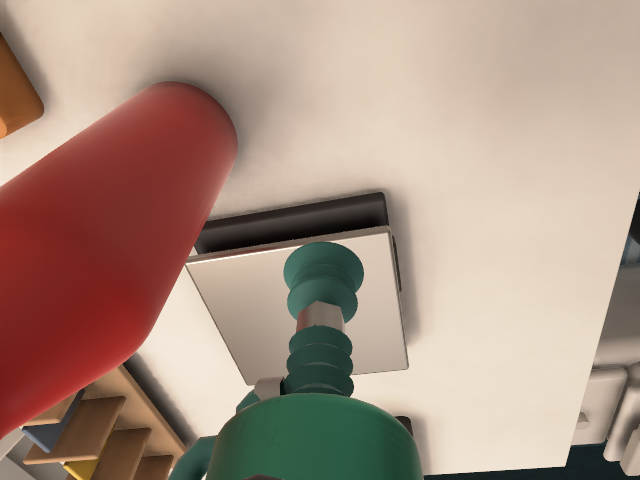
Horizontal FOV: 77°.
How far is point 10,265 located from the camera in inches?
4.22

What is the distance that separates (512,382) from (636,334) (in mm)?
1011

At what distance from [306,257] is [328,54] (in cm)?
15.1

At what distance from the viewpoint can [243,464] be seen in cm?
6.2

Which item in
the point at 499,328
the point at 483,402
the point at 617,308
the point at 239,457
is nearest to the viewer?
the point at 239,457

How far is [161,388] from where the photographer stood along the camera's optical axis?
0.409 meters

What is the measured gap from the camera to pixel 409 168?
26.0cm

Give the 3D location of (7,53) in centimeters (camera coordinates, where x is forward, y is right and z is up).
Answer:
(22.4, -17.4, 10.4)

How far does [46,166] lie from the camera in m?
0.139

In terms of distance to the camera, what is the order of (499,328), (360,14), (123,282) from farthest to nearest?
(499,328)
(360,14)
(123,282)

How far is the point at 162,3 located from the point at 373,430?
0.232 m

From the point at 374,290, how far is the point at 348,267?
163 millimetres

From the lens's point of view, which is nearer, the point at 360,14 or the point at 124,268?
the point at 124,268

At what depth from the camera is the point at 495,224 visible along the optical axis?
0.926ft

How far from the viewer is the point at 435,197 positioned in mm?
272

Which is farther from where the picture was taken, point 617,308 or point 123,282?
point 617,308

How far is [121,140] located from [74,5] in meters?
0.111

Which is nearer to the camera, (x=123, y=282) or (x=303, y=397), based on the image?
(x=303, y=397)

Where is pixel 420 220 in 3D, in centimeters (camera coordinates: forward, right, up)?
(28.2, 7.1, 1.4)

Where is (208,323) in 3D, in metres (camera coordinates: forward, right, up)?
(0.351, -0.098, -0.073)

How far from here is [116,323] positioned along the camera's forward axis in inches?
4.85

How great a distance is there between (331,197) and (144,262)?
16.0cm

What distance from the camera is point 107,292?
0.120m
